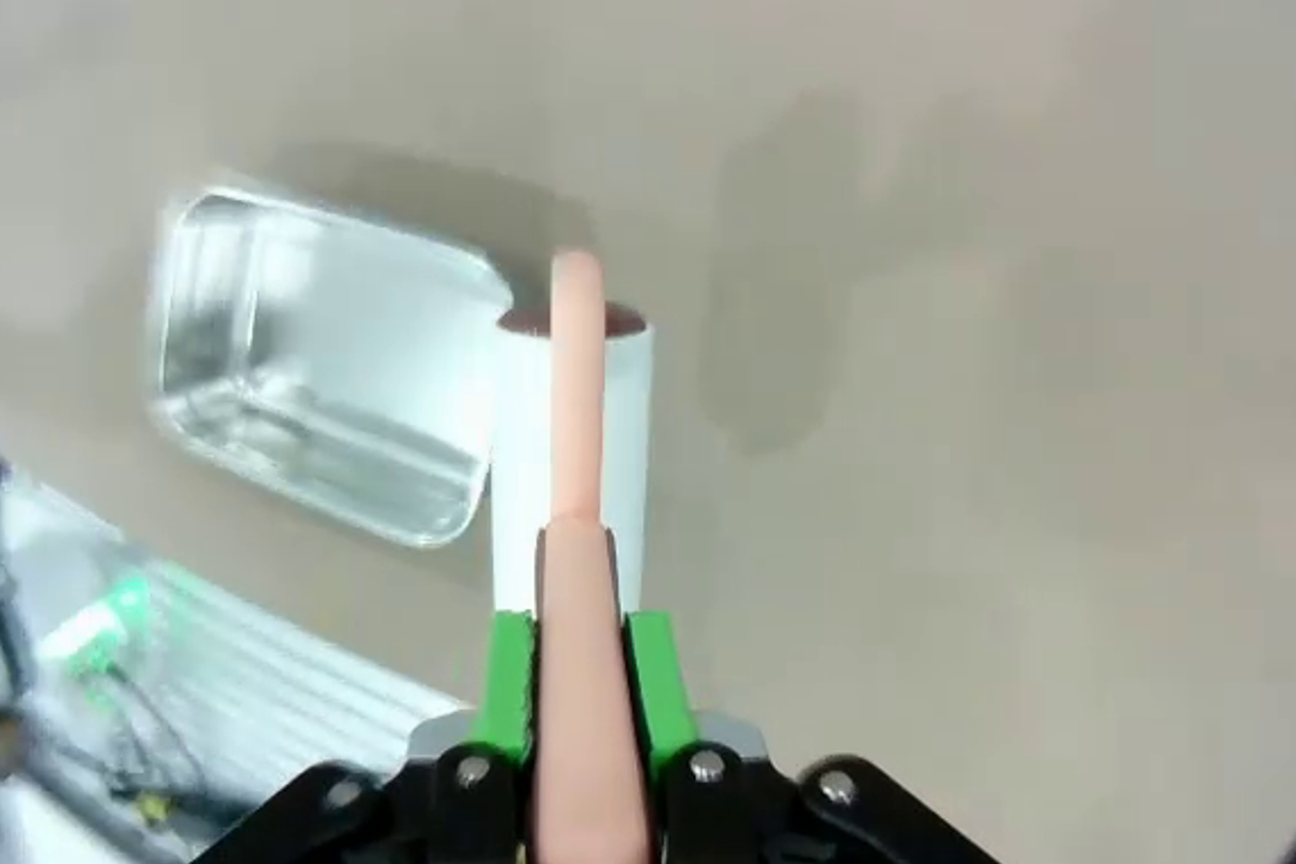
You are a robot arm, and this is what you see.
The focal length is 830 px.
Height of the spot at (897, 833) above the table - 25.8 cm
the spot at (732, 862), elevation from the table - 26.8 cm
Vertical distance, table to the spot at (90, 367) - 0.0 cm
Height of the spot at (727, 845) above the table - 26.5 cm
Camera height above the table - 34.5 cm
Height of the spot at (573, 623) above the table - 21.7 cm
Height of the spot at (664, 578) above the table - 0.0 cm
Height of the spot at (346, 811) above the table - 27.3 cm
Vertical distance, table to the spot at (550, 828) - 26.1 cm
